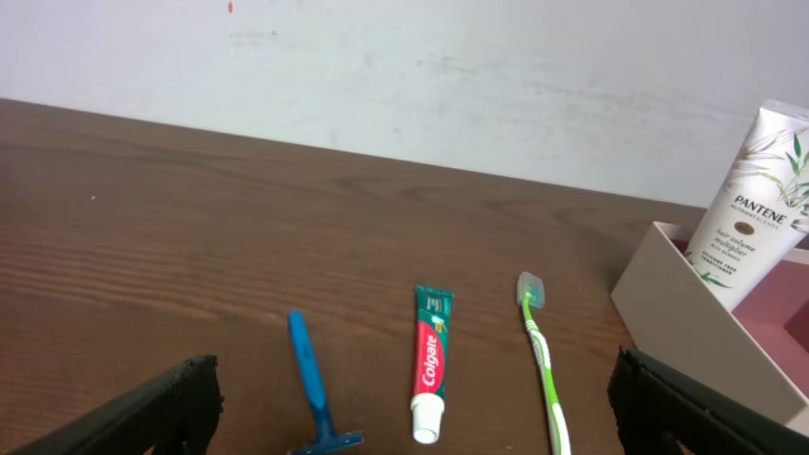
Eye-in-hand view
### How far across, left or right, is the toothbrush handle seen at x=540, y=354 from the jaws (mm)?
right 105

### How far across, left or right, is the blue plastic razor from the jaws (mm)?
left 70

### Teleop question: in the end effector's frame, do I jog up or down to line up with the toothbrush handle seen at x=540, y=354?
down

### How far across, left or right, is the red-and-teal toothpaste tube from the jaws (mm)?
right 23

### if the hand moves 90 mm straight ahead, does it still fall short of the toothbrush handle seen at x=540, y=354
Yes.

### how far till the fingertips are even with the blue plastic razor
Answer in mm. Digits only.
143

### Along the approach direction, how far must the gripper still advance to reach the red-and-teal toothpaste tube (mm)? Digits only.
219

